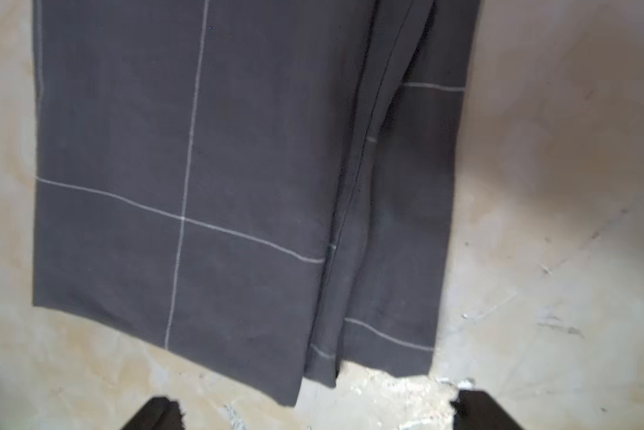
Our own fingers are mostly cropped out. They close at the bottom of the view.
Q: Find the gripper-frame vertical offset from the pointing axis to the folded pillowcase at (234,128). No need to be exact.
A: 4 cm up
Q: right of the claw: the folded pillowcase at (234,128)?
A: No
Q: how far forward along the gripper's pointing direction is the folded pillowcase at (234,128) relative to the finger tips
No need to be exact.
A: Roughly 10 cm
